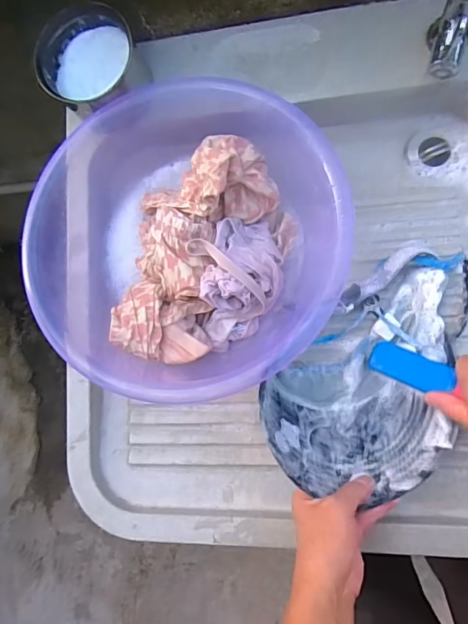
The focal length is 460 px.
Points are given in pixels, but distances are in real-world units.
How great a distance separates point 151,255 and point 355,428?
277mm

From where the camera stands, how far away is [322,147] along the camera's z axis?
1.382 ft

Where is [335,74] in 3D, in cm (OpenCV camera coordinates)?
(11.0, -25.9, 49.7)

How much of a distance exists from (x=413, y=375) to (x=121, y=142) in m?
0.411

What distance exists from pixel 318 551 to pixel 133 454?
0.237 metres

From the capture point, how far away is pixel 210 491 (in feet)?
1.632

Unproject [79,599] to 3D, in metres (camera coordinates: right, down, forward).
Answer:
(-0.434, 0.806, 1.280)

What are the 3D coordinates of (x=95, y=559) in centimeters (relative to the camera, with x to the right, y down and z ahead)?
(-38.8, 69.2, 127.6)

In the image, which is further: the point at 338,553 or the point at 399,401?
the point at 399,401

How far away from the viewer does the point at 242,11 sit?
497 mm

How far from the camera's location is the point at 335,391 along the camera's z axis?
47.8cm

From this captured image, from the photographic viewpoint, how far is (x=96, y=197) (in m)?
0.540

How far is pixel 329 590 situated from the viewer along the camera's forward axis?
0.351 metres

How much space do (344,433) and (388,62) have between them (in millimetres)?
390

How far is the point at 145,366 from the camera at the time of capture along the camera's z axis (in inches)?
19.22

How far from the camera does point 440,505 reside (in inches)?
18.20

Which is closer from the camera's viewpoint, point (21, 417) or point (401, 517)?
point (401, 517)

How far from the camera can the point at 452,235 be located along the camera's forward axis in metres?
0.504

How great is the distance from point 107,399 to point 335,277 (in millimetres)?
299

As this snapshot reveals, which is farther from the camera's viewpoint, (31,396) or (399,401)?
(31,396)

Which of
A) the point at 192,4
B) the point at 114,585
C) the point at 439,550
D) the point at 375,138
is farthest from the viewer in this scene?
the point at 114,585

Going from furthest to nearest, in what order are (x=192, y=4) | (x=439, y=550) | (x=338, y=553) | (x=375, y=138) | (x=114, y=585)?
(x=114, y=585) → (x=375, y=138) → (x=192, y=4) → (x=439, y=550) → (x=338, y=553)

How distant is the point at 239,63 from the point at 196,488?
47.6 centimetres
